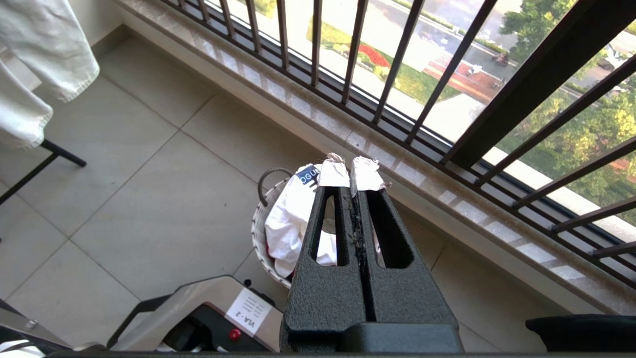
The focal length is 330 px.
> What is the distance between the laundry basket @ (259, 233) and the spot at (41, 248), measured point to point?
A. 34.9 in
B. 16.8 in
A.
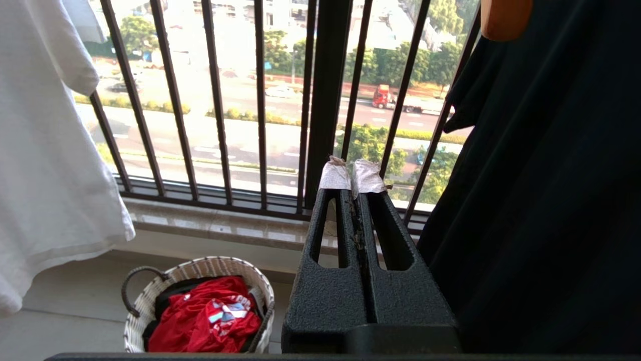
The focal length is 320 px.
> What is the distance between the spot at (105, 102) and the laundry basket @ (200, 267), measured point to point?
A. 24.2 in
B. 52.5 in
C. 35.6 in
A.
